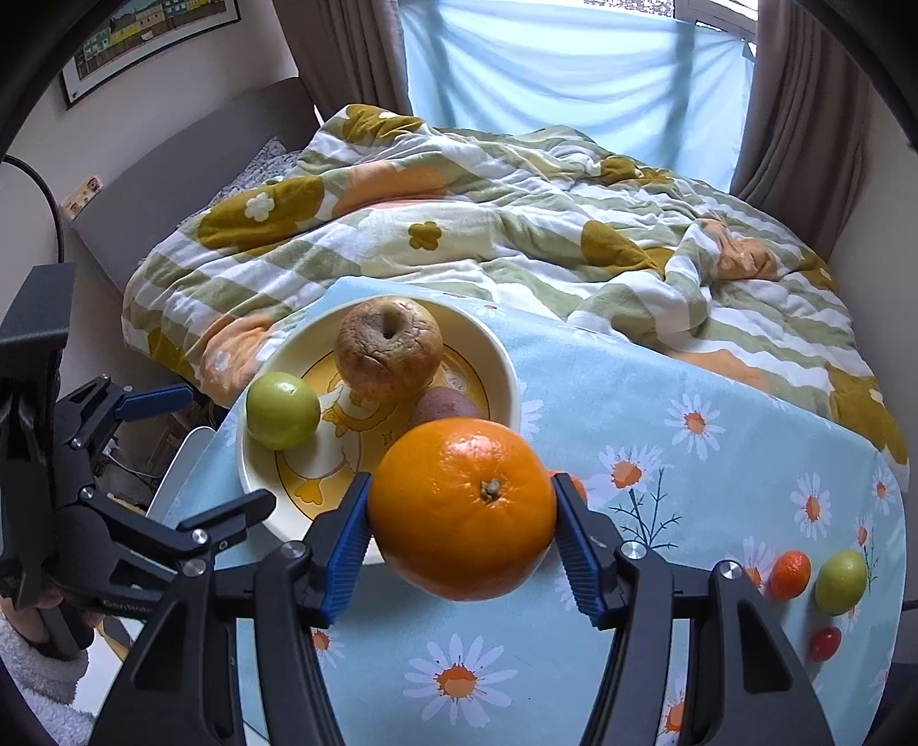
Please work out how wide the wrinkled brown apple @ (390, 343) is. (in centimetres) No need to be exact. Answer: Around 7 centimetres across.
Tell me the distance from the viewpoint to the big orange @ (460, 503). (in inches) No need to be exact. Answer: I'd estimate 3 inches.
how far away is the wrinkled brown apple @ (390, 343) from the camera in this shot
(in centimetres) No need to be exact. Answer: It's roughly 21 centimetres from the lens.
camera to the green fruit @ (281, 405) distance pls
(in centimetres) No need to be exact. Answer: About 21 centimetres from the camera.
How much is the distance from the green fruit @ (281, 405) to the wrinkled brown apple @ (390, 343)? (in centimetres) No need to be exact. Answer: About 8 centimetres, straight-line.
